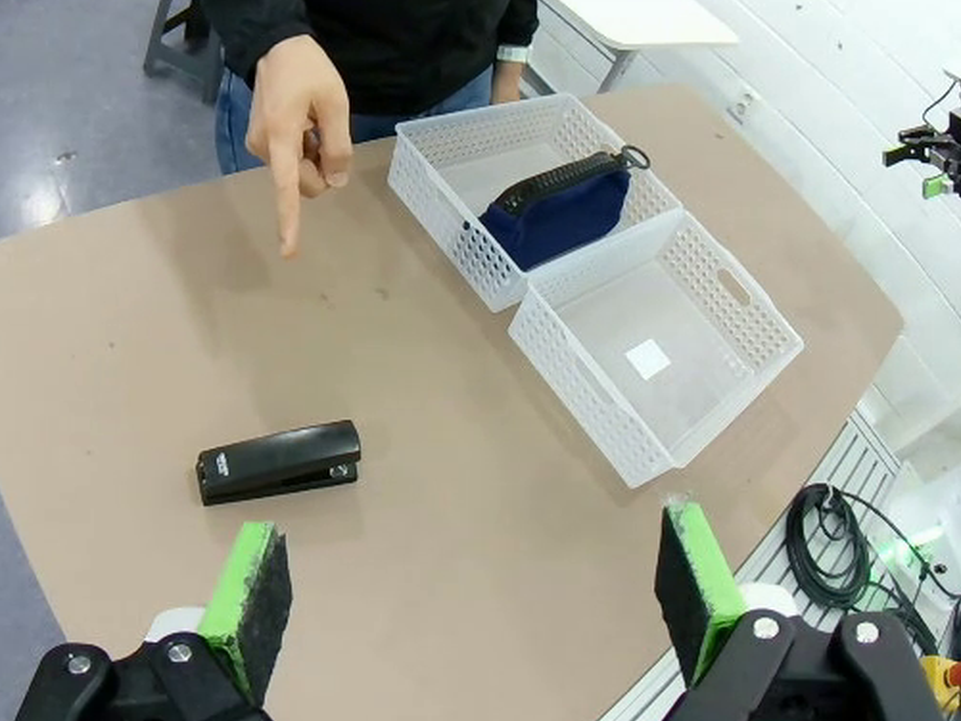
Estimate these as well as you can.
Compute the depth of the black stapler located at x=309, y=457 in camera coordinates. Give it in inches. 18.5 in
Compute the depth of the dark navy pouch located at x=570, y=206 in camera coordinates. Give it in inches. 28.1 in
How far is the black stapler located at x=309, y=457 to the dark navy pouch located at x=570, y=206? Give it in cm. 40.0 cm
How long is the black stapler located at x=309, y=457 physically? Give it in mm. 114 mm
